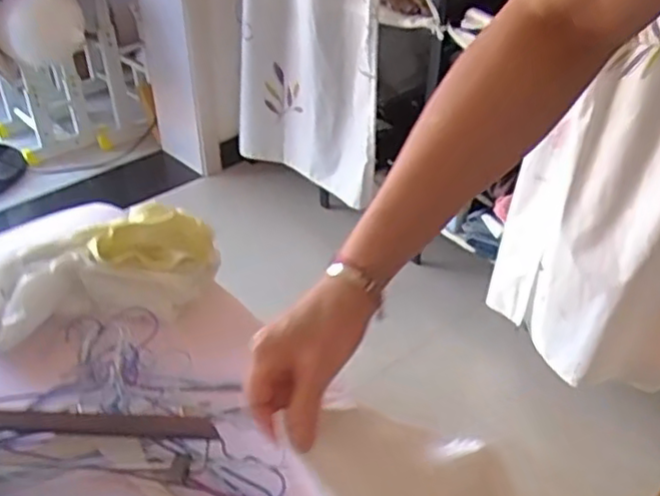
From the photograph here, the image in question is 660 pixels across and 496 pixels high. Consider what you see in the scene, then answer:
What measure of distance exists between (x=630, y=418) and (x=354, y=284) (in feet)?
3.533

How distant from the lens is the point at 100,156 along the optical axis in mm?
2178

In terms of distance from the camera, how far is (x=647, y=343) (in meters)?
1.226

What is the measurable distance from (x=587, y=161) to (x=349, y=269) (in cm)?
80.8

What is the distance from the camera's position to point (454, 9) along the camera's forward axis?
1.366 metres

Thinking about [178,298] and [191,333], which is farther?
[191,333]

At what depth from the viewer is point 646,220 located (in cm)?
108.6

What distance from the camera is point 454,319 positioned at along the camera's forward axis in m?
1.536

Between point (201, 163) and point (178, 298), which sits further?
point (201, 163)

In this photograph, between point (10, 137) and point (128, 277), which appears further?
point (10, 137)

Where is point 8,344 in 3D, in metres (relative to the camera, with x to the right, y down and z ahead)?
(-0.402, 0.120, 0.825)

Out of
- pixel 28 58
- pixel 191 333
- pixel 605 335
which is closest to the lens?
pixel 191 333

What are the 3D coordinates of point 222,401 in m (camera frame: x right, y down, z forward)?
(-0.126, 0.181, 0.785)

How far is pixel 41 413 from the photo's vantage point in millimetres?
707

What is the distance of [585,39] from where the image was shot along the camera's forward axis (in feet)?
1.390

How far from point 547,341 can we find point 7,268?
967mm

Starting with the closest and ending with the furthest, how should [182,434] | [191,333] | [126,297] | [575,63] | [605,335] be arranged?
[575,63] < [182,434] < [126,297] < [191,333] < [605,335]

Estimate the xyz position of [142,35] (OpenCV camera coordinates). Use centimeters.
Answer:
(-61.5, -69.5, 220.4)

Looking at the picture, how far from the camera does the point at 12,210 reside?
1.974 meters

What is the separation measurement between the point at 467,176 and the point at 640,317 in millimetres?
880

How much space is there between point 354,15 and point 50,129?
1.108 meters

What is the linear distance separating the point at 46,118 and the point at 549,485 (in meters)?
1.779

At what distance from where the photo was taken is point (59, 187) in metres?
1.985
